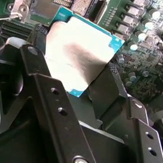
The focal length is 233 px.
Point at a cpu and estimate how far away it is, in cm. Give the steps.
Location: (79, 52)
Edges: (49, 31), (101, 70)
Size in pixels = sqrt((101 - 49)^2 + (70 - 31)^2) = 65 px
True size ≈ 4.3 cm
Depth = focal length * true size / size in pixels = 233 * 4.3 / 65 = 15.4 cm
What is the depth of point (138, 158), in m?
0.082
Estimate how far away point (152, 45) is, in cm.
26.1
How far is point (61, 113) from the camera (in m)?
0.082
